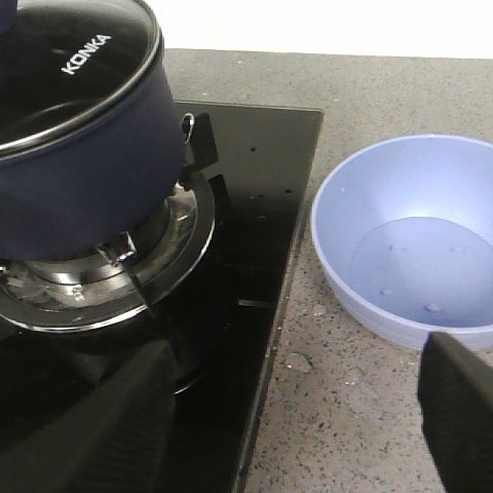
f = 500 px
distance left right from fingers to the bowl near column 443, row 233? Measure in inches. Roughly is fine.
Estimate: 4in to the right.
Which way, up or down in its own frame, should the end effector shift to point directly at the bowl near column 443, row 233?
Shift down.
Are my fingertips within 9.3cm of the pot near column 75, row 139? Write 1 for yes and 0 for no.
0
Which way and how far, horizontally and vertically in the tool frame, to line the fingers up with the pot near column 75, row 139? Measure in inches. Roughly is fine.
The gripper should go 4in to the left and 1in up.
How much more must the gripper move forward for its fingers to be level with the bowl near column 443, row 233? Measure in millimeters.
Close to 240mm.
